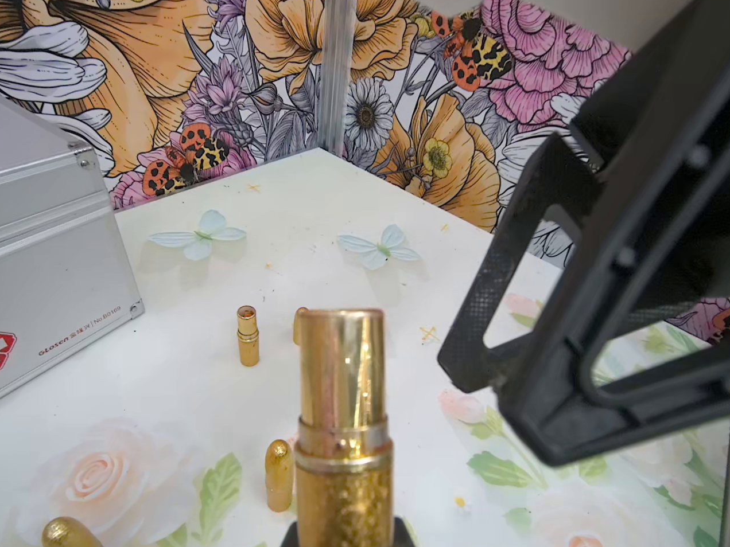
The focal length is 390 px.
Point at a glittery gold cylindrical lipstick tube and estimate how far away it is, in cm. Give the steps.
Pixel: (344, 446)
Edges: (296, 484), (392, 483)
Apparent size = sqrt((392 - 296)^2 + (484 - 483)^2) = 96 px
Physical size: about 1.7 cm
Distance = focal length * physical size / apparent size = 390 * 1.7 / 96 = 6.9 cm
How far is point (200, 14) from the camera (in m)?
0.524
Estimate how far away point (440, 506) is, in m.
0.305
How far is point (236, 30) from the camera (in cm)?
57.3
